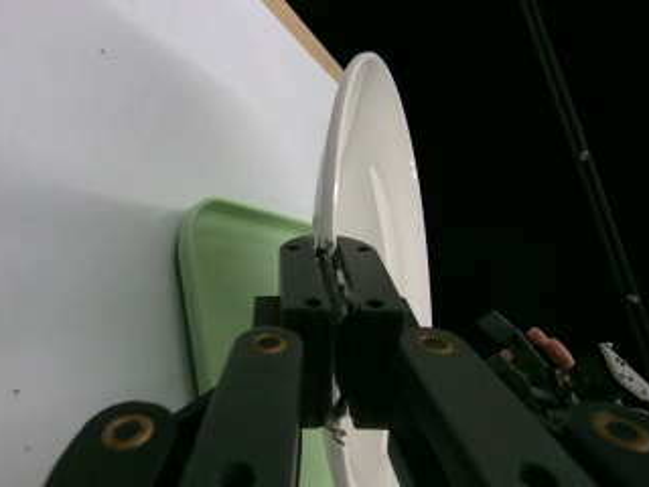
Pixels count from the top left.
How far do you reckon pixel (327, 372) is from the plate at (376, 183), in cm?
That's roughly 17.0 centimeters.
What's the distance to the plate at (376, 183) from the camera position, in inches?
Around 9.6 inches.
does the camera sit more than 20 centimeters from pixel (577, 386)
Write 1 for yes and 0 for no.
1
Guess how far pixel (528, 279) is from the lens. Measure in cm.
The camera is 127.5 centimeters from pixel (528, 279).
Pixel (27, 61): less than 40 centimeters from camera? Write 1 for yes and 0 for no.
1
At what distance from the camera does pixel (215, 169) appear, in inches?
It's 10.6 inches away.
